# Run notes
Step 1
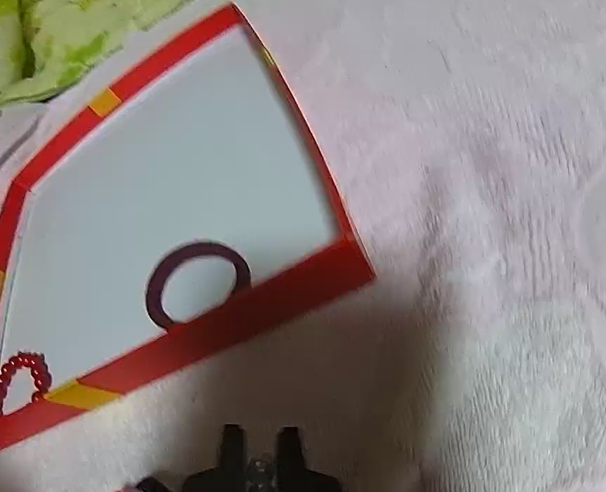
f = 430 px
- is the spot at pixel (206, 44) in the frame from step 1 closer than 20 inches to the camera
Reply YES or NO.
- YES
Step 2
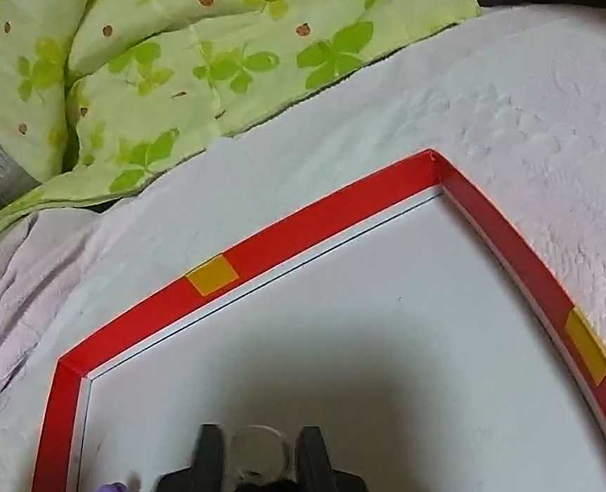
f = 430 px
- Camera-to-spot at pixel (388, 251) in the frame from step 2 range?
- I'd say 8.4 inches.
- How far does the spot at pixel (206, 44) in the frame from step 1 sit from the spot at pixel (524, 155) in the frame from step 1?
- ~10.4 inches
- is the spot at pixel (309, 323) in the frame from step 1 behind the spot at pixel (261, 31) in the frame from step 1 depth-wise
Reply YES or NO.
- NO
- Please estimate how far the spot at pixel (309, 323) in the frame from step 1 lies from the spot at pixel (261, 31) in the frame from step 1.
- 10.2 inches or so.
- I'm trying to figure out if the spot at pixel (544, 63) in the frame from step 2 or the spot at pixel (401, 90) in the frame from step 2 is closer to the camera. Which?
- The nearer one is the spot at pixel (544, 63) in the frame from step 2.
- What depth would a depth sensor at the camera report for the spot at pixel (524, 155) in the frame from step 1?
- It's roughly 6.3 inches from the lens.
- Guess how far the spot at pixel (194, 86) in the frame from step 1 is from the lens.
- Close to 11.8 inches.
